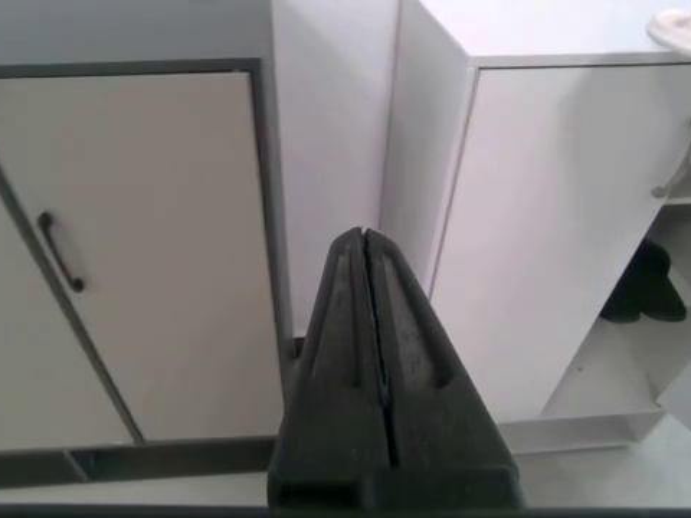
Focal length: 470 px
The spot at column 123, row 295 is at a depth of 19.7 inches.
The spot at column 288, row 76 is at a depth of 24.3 inches.
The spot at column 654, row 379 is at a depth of 31.4 inches.
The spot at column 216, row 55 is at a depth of 14.2 inches.
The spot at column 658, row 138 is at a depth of 17.3 inches.
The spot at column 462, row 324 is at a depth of 22.9 inches.
